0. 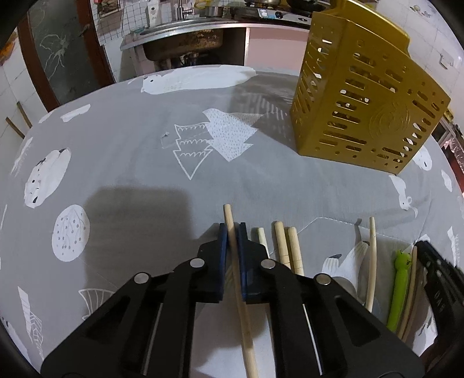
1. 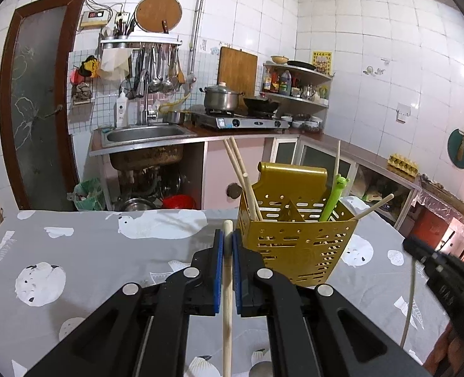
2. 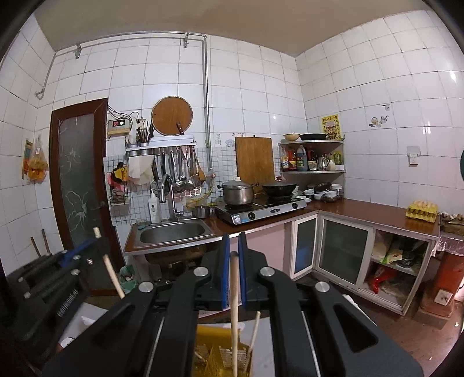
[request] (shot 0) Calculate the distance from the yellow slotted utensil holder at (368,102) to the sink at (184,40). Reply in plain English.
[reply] Taking depth into account, the yellow slotted utensil holder at (368,102) and the sink at (184,40) are 90.5 cm apart.
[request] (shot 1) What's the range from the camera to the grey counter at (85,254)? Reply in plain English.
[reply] The camera sees the grey counter at (85,254) at a depth of 24.7 cm.
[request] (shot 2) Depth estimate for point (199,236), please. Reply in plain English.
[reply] The range from the camera to point (199,236) is 106.0 cm.
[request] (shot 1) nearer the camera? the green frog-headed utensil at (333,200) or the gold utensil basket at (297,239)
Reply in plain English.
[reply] From the camera's viewpoint, the closer of the green frog-headed utensil at (333,200) and the gold utensil basket at (297,239) is the gold utensil basket.
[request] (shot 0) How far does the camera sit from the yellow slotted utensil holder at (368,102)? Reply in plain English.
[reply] The distance between the lens and the yellow slotted utensil holder at (368,102) is 9.8 cm.
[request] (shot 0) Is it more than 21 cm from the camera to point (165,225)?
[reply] No
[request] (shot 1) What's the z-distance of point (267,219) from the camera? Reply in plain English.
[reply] The camera sees point (267,219) at a depth of 28.8 cm.
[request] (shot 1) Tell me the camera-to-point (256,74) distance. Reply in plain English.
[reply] The depth of point (256,74) is 170.7 cm.
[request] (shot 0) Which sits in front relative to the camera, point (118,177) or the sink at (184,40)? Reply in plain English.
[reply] Of point (118,177) and the sink at (184,40), the lower depth value goes to point (118,177).
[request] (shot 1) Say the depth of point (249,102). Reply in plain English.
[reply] Measured from the camera, point (249,102) is 145.6 cm away.
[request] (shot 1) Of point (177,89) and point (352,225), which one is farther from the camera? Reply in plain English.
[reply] Comparing point (177,89) and point (352,225), the more distant object is point (177,89).
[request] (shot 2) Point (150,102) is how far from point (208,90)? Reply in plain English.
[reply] The vector from point (208,90) to point (150,102) has a length of 55.2 cm.
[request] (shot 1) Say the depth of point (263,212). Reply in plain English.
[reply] Point (263,212) is at a depth of 28.2 cm.
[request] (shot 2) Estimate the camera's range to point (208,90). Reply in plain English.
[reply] Point (208,90) has a depth from the camera of 150.2 cm.
